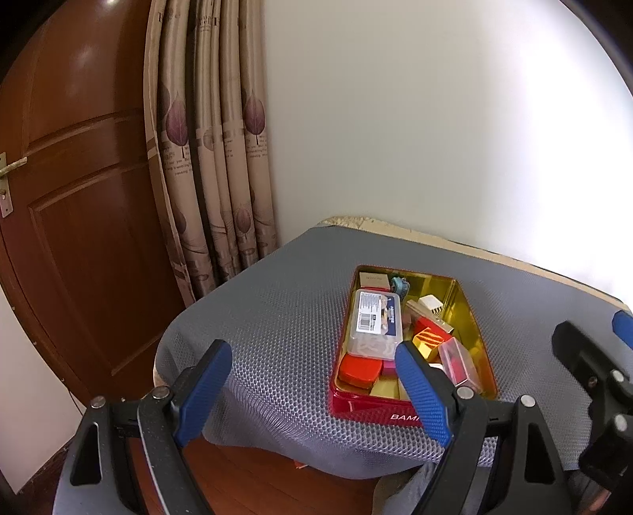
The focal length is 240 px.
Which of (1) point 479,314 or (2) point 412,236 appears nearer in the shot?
(1) point 479,314

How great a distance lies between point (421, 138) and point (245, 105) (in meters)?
0.603

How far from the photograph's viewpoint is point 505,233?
0.557m

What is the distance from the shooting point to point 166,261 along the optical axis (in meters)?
0.764

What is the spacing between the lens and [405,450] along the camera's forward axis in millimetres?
185

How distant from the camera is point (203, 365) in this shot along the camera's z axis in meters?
0.083

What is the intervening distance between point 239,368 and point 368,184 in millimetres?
642

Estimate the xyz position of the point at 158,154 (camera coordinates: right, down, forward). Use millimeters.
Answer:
(-430, -289, 526)

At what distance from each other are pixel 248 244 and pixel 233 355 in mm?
634

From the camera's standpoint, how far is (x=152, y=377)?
766 mm

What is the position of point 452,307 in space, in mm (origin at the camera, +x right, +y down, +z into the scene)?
(225, 80, 353)

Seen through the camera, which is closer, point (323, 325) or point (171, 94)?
point (323, 325)

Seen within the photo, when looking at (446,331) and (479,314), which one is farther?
(479,314)

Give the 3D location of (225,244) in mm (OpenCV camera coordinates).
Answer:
(-318, -49, 816)

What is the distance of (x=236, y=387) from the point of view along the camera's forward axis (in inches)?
11.66

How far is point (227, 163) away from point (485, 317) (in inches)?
33.36

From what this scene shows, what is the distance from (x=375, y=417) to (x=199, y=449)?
83.4cm

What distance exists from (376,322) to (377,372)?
0.061 m

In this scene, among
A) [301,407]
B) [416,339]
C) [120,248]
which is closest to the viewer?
[301,407]

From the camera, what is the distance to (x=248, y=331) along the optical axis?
1.152ft

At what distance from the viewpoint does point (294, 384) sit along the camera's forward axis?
0.885 feet

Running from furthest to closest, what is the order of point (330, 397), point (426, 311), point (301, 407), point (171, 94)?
point (171, 94), point (426, 311), point (301, 407), point (330, 397)

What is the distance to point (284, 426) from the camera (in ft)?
0.874
